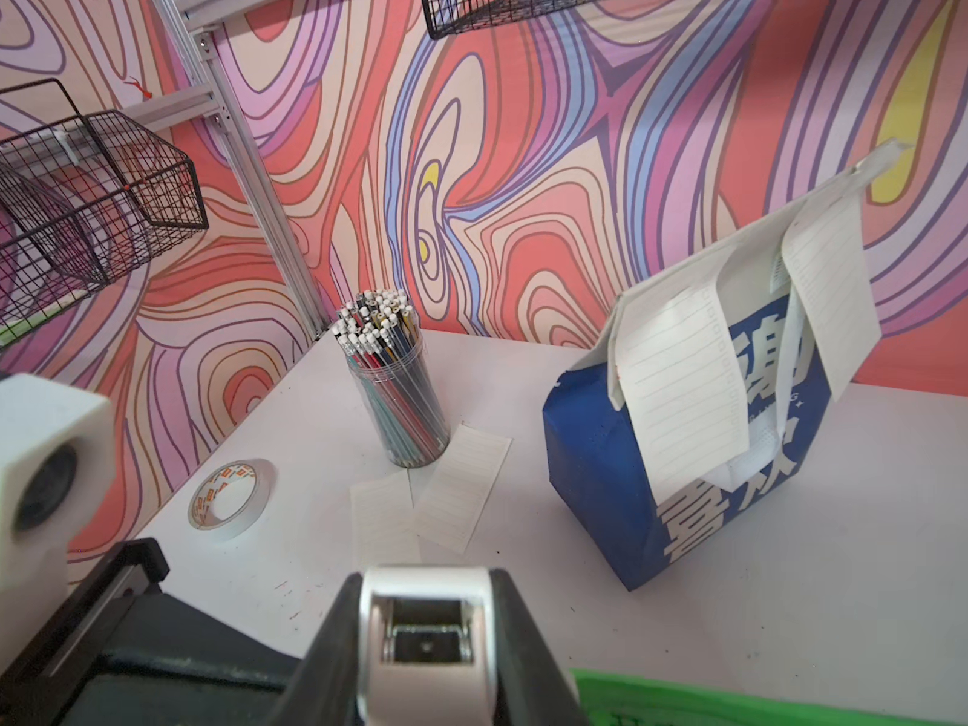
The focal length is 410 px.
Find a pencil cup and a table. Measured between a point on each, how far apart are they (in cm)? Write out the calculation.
Pencil cup: at (405, 403), depth: about 42.6 cm
Table: at (813, 565), depth: about 32.7 cm
Gap across the image: about 35.5 cm
Depth gap = 42.6 - 32.7 = 9.9 cm
Distance = sqrt(gap across the image^2 + depth gap^2) = sqrt(35.5^2 + 9.9^2) = 36.9 cm
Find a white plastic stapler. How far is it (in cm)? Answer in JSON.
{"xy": [418, 582], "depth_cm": 8.7}
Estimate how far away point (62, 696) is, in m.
0.101
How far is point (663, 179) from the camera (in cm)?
43.3
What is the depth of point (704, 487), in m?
0.304
